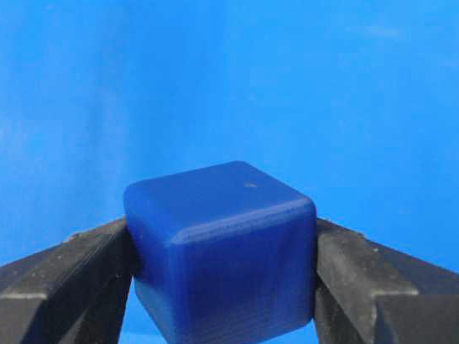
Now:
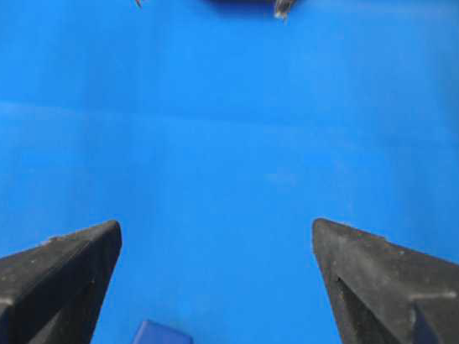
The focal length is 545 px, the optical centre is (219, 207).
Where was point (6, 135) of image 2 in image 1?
out of view
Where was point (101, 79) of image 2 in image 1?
out of view
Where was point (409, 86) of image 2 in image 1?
out of view
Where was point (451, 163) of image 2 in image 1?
out of view
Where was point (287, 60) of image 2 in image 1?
out of view
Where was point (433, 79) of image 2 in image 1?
out of view
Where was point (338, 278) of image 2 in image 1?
on the gripper
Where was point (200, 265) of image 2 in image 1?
[281, 154]
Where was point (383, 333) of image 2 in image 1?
on the gripper
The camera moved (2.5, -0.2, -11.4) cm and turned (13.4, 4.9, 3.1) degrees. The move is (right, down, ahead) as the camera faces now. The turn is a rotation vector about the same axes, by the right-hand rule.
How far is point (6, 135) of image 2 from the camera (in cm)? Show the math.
Match in image 1: out of view, so can't triangulate
Estimated depth ≈ 52.3 cm
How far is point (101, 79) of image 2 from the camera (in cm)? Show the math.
Match in image 1: out of view, so can't triangulate
Estimated depth ≈ 57.4 cm
